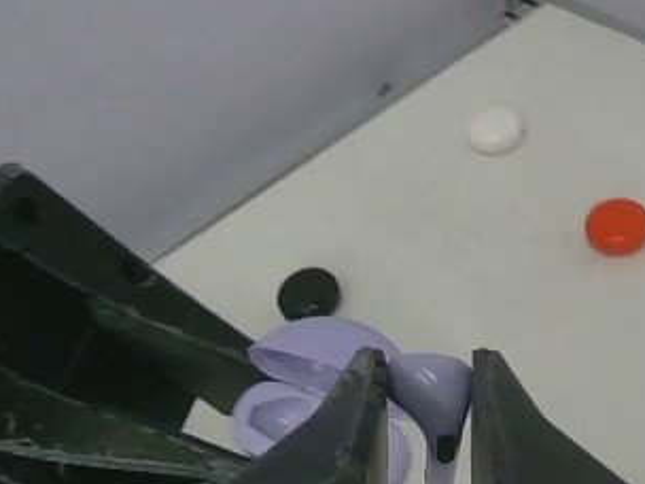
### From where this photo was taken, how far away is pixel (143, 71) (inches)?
Depth: 28.9 inches.

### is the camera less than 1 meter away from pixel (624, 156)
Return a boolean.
true

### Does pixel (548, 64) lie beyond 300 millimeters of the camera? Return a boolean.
true

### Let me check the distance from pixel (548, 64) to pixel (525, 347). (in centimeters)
Roughly 33.1 centimeters.

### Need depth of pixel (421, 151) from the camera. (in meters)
I'd estimate 0.733 meters.

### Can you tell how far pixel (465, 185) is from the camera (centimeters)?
Maybe 68.6 centimeters.

